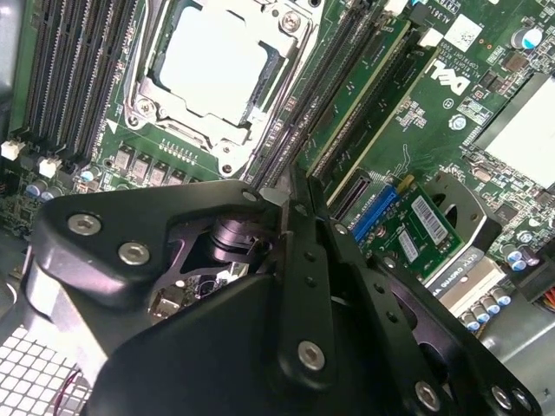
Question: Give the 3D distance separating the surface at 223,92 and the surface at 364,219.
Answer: Estimated: 10.6 cm.

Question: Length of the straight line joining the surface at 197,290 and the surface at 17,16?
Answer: It's about 17.7 cm.

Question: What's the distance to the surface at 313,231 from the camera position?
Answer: 11.8 cm.

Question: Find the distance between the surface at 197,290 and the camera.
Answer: 23.1 cm, roughly.

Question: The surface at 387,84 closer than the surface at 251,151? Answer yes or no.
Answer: Yes.

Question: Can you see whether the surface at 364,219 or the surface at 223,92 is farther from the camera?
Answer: I think the surface at 364,219.

